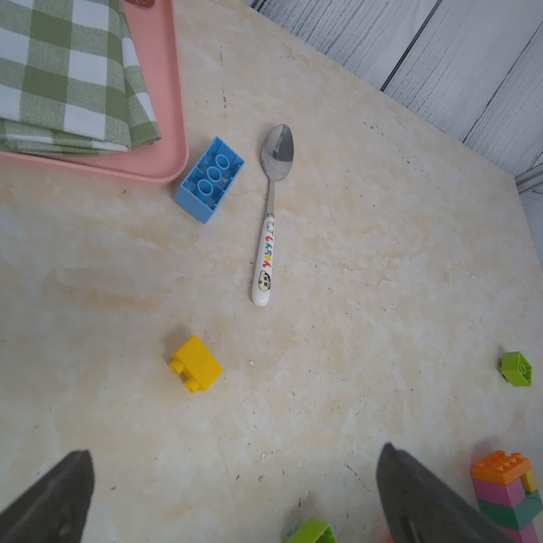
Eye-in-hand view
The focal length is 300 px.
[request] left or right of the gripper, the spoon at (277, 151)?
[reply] For the spoon at (277, 151), it's right.
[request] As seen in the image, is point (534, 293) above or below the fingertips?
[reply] Point (534, 293) appears above the fingertips in the image.
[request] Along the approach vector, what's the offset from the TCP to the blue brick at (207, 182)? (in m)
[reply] About 0.190 meters, forward only.
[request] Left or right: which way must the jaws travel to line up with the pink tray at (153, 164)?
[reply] Left, as far as I can tell.
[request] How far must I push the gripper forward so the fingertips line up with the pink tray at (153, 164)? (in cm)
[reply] Approximately 20.0 centimeters.
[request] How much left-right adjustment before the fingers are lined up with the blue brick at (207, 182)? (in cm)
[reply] 1.6 centimeters to the left, more or less.
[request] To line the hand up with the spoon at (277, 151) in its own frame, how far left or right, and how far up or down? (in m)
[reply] Move the gripper 0.049 meters to the right and 0.064 meters up.
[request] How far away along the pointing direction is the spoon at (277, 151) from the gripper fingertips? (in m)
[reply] 0.267 meters or so.
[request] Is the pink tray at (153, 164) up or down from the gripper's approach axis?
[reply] You'd move up.
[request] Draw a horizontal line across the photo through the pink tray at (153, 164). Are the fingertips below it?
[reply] Yes.
